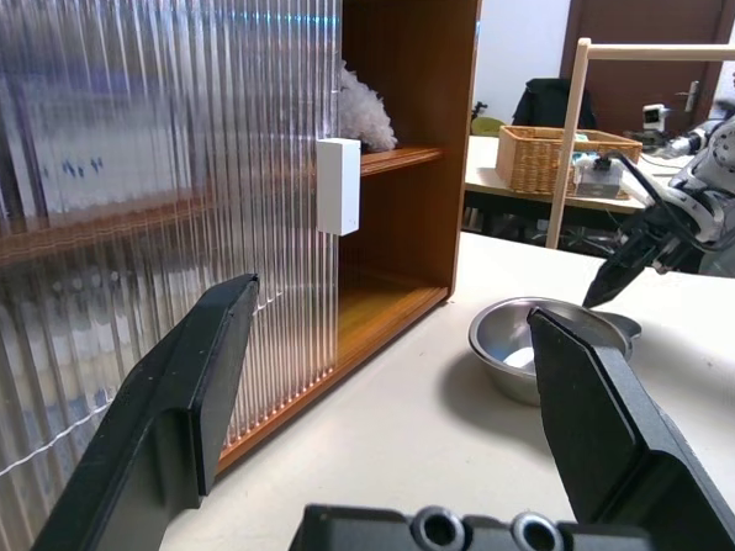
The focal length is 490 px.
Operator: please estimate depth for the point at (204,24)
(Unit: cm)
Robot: 21.4 cm
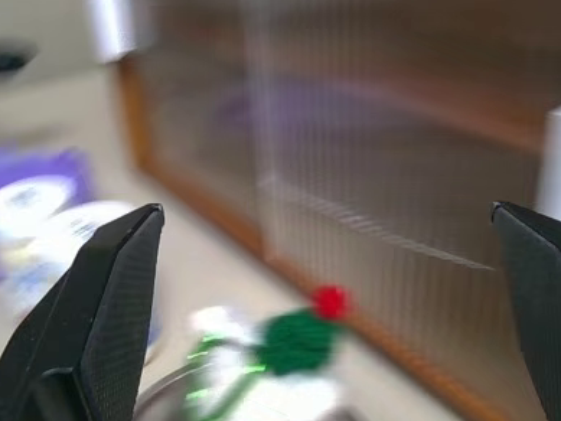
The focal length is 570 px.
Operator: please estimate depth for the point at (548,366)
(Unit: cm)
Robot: 8.5 cm
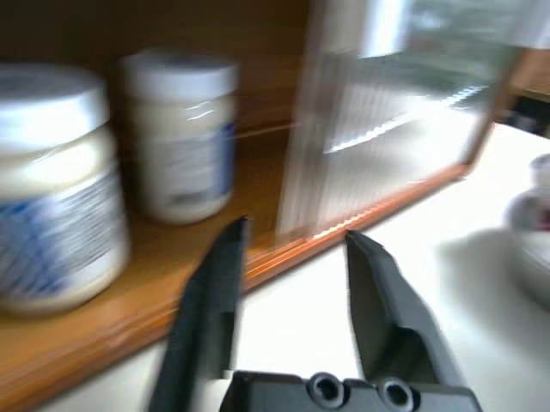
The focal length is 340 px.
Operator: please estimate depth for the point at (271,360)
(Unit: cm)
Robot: 15.8 cm
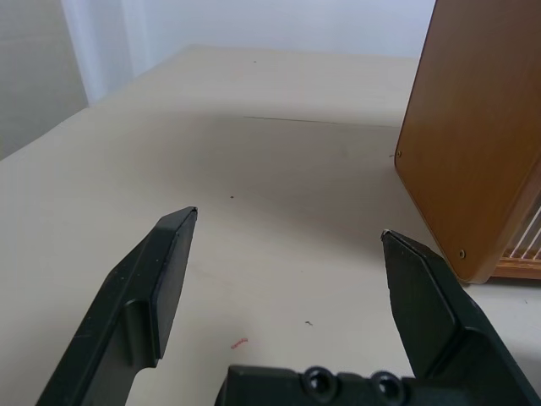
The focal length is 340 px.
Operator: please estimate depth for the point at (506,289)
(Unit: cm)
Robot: 19.3 cm
